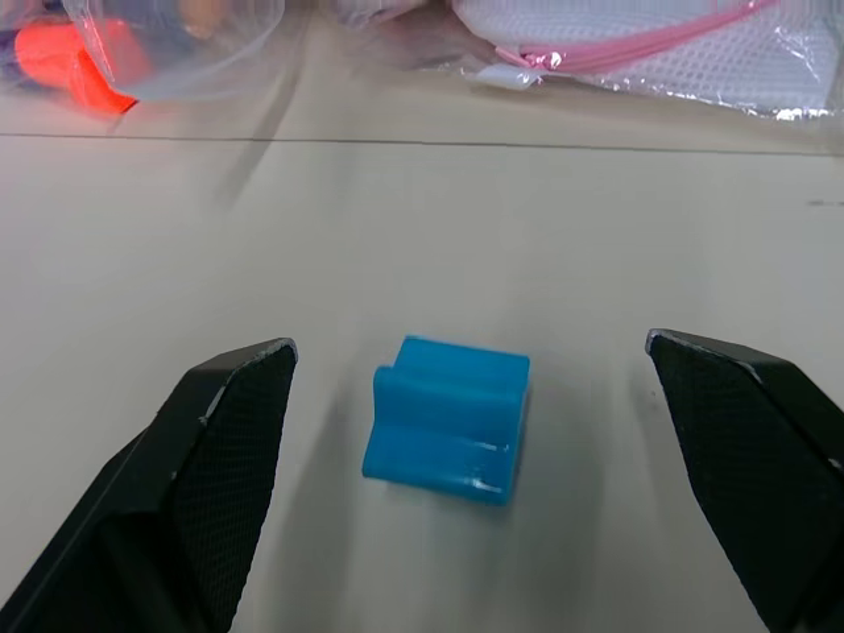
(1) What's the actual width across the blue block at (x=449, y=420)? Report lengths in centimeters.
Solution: approximately 3.1 cm
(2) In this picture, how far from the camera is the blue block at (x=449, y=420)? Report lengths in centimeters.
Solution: approximately 10.5 cm
